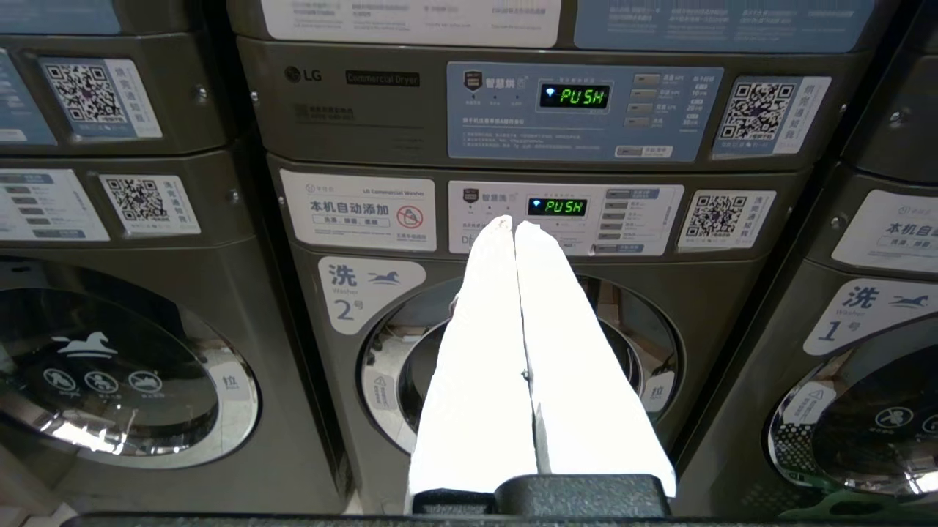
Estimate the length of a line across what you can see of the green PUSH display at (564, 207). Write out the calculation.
True size ≈ 7.0 cm
Edges: (528, 206), (586, 208)
Apparent size = √((586 − 528)² + (208 − 206)²) = 58 px
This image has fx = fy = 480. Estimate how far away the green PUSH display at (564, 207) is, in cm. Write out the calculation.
Distance = focal length × true size / apparent size = 480 × 7.0 / 58 = 57.9 cm
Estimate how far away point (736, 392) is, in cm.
81.7
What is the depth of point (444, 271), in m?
0.643
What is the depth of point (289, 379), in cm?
84.9
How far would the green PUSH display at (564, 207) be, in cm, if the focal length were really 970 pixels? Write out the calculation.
Distance = focal length × true size / apparent size = 970 × 7.0 / 58 = 117.1 cm
